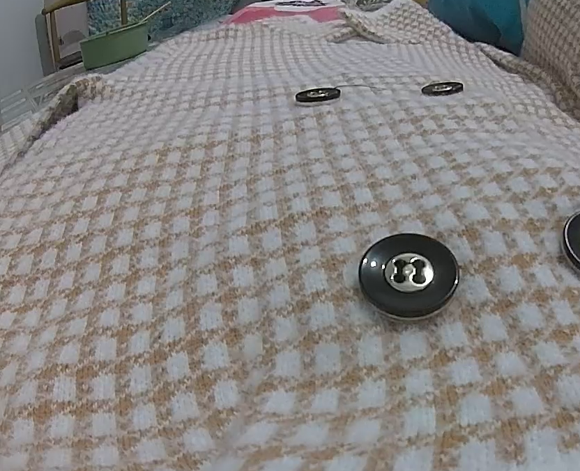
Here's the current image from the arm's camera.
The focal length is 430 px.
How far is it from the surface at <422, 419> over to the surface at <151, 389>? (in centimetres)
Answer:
approx. 5.9 cm
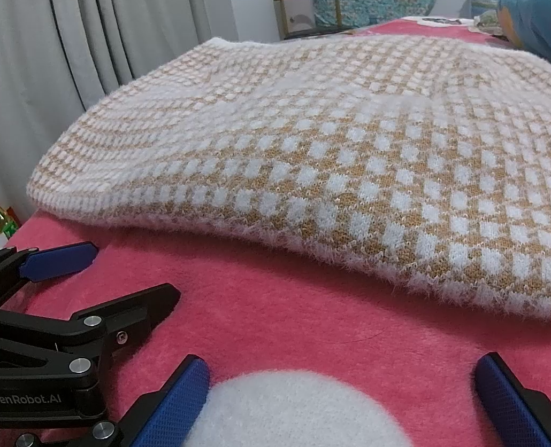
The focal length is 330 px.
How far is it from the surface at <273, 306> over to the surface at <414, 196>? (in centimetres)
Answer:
approx. 6.7 cm
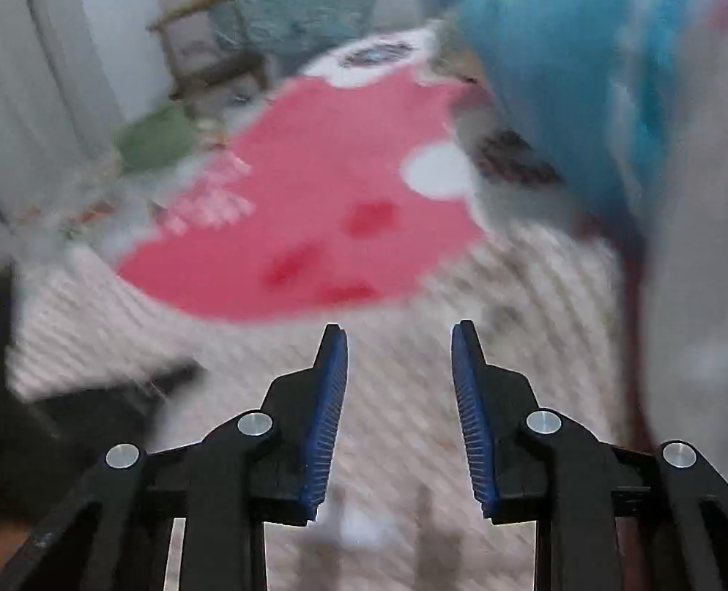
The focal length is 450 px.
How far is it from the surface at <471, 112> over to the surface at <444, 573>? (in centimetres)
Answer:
approx. 41.5 cm
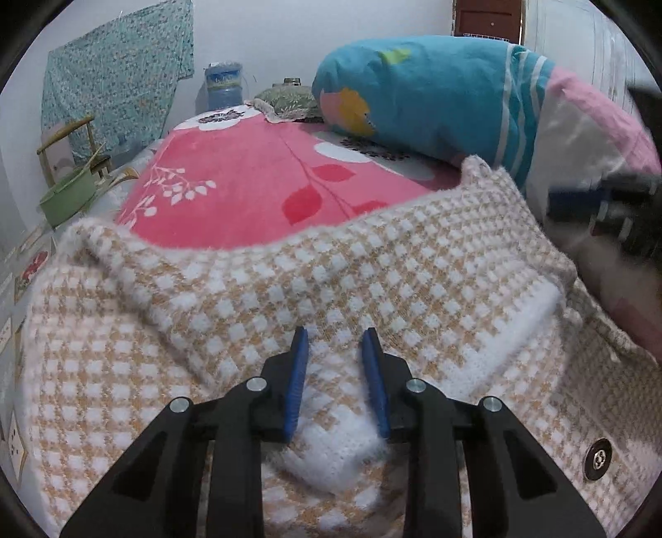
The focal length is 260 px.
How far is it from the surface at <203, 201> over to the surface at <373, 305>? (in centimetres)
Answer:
approx. 16.7 cm
